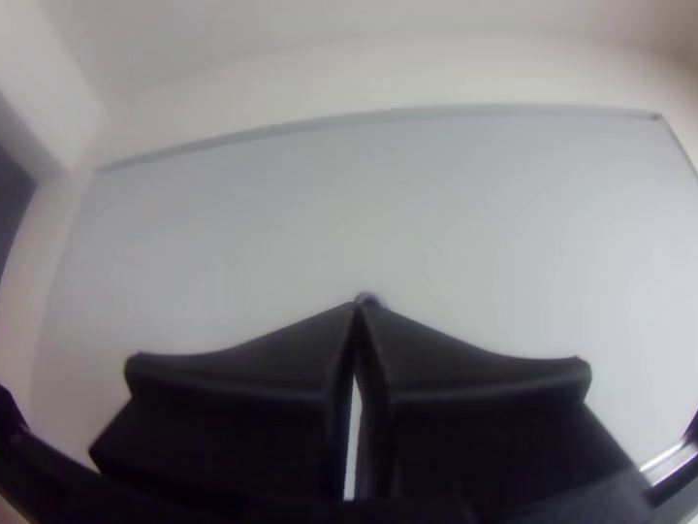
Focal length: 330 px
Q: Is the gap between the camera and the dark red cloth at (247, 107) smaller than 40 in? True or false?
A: I can't find the dark red cloth in this picture.
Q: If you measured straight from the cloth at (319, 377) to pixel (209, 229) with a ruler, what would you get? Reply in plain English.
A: This photo doesn't show any cloth.
